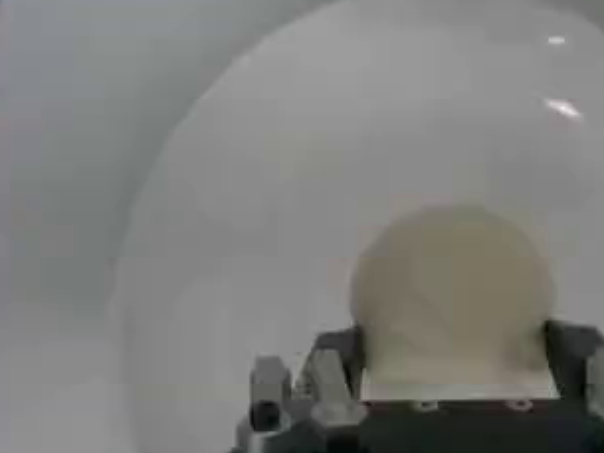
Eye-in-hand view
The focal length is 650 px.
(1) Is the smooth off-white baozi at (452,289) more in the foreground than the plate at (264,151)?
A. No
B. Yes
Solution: B
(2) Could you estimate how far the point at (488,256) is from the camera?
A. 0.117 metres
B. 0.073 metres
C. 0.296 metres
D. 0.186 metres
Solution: D
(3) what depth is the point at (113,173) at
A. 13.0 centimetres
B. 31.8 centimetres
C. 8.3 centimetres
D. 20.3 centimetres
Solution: B
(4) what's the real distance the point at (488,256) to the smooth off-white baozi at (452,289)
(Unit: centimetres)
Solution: 1.5 centimetres
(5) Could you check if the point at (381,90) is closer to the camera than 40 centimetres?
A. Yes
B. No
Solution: A
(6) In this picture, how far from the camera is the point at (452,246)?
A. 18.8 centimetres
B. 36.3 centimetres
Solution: A
